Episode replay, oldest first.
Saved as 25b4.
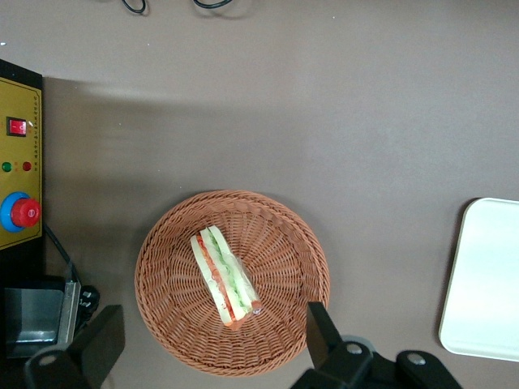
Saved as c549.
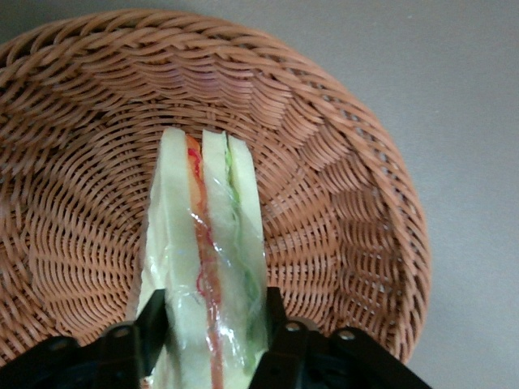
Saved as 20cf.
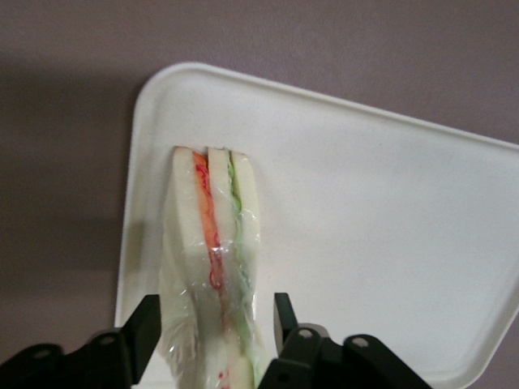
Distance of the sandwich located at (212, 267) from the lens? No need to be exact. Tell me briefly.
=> 16 centimetres.
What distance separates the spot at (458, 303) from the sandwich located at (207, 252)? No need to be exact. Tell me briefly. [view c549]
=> Around 21 centimetres.
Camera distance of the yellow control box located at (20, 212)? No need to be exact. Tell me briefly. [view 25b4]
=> The camera is 44 centimetres from the yellow control box located at (20, 212).
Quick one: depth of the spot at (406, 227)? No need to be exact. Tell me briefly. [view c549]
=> It's roughly 16 centimetres from the lens.
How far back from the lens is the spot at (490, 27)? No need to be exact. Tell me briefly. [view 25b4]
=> Its depth is about 47 centimetres.
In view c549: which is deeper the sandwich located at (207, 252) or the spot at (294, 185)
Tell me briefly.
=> The spot at (294, 185) is the farther one.
